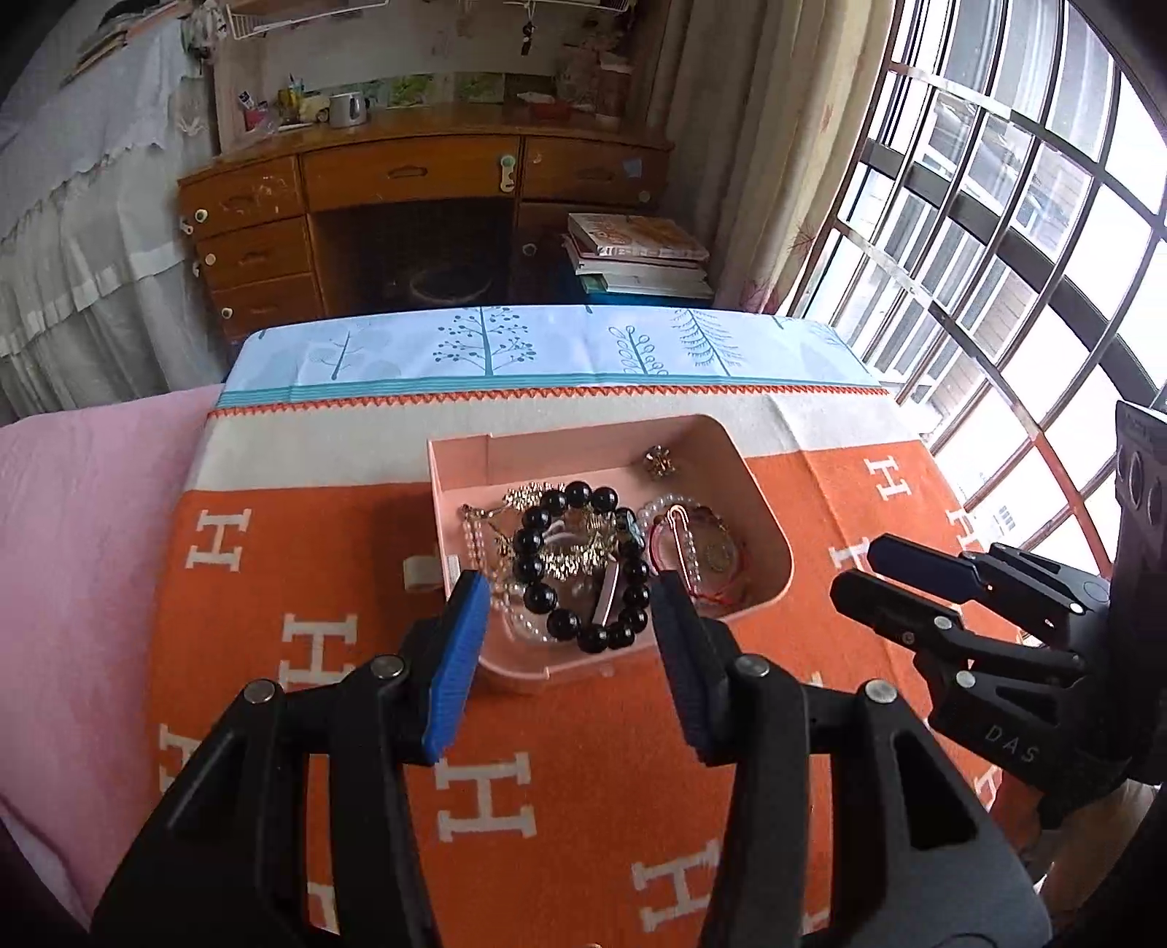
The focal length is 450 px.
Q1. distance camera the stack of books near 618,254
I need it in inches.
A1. 30.0 in

